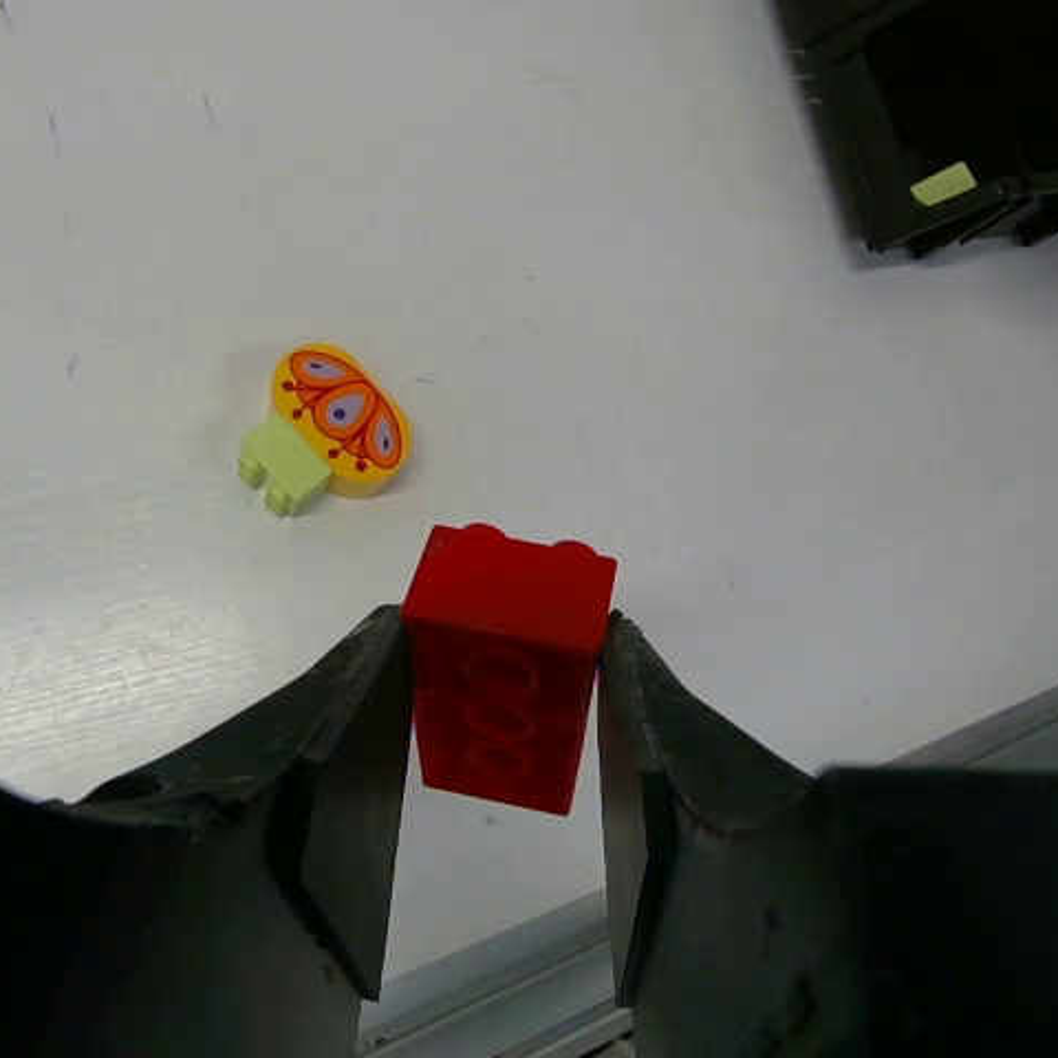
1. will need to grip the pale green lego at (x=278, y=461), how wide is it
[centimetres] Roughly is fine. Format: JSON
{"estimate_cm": 3}
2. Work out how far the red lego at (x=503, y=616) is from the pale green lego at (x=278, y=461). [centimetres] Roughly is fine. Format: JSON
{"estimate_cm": 22}
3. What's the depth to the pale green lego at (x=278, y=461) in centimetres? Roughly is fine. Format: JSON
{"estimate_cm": 33}
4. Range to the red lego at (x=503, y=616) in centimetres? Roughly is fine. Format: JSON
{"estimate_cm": 14}
